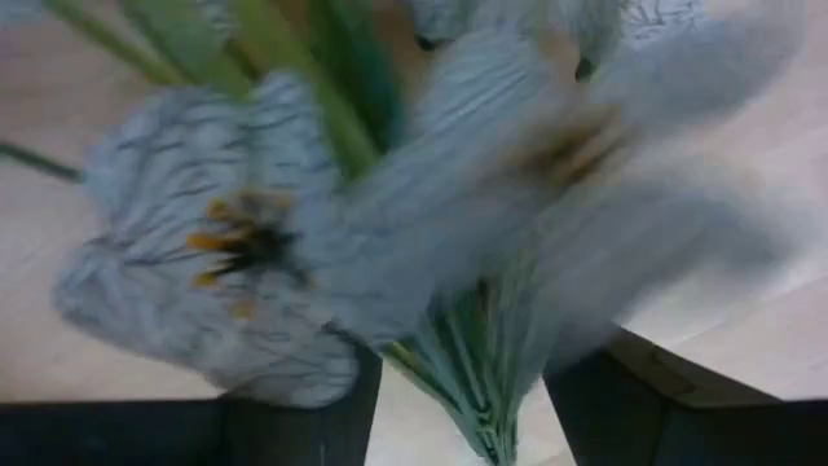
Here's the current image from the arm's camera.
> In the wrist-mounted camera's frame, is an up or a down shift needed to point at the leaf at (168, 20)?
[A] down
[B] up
[B] up
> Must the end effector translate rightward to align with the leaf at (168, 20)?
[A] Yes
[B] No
[B] No
